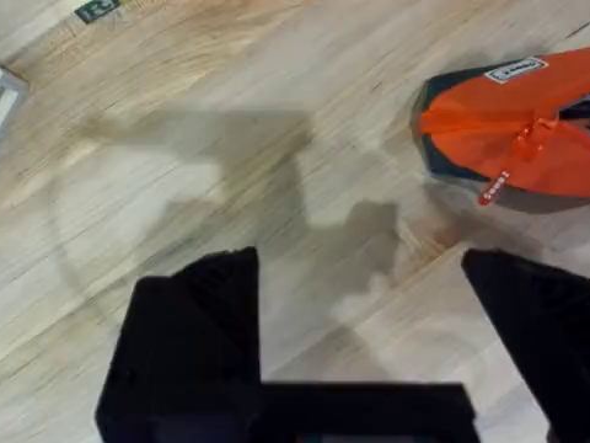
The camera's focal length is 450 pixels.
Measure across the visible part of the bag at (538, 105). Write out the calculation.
Real span ≈ 9.7 cm
Opposite edges: (537, 57), (541, 193)
Span in the image = √((541 − 537)² + (193 − 57)²) = 136 px
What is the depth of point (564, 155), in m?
0.288
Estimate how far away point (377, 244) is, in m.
0.370
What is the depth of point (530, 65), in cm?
32.2
